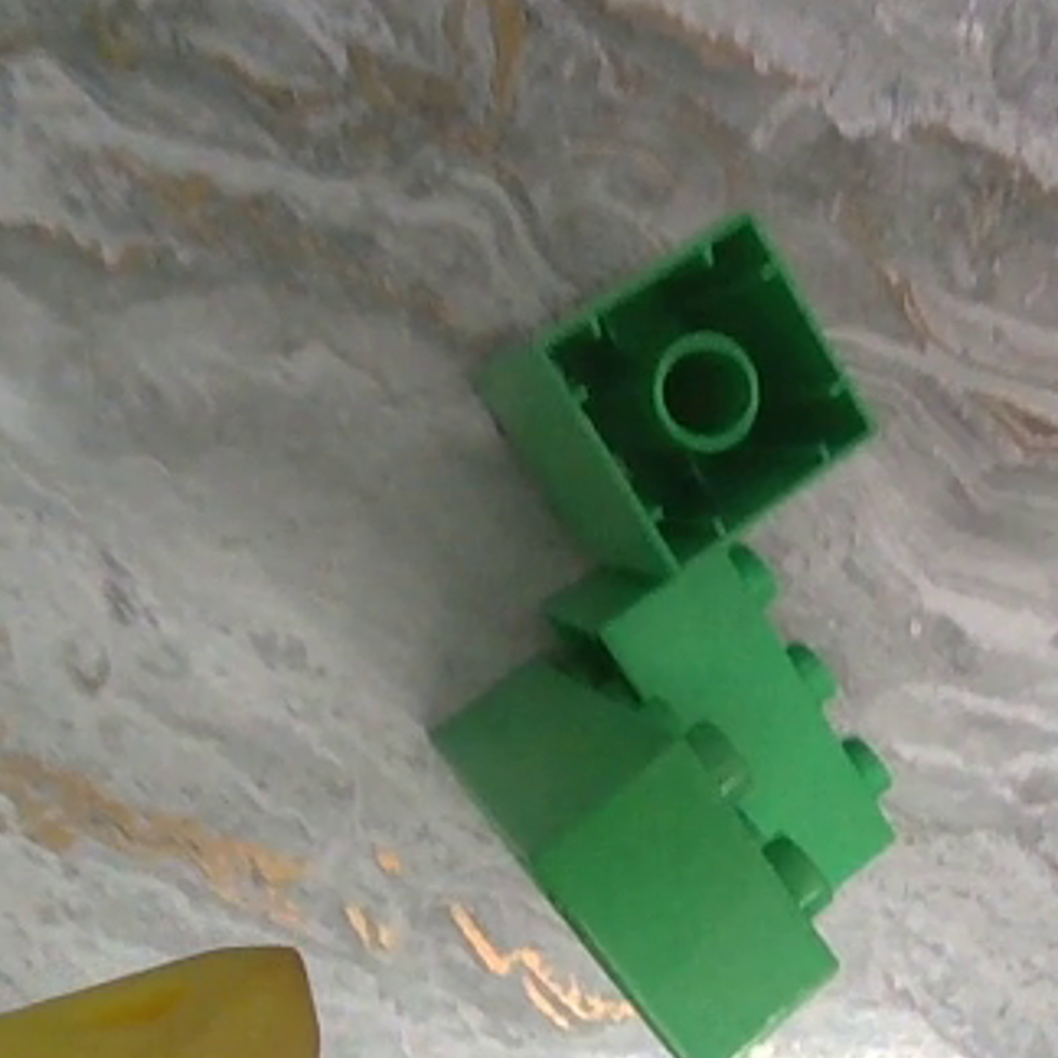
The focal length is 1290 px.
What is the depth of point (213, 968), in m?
0.084
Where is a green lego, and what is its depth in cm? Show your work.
Location: (687, 400)
Endpoints: (613, 296), (749, 523)
Apparent span = √((749 − 613)² + (523 − 296)²) = 265 px
Physical span ≈ 3.1 cm
Depth = focal length × physical span ÷ apparent span = 1290 × 3.1 ÷ 265 = 15.1 cm
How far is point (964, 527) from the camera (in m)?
0.210
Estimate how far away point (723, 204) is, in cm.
19.3
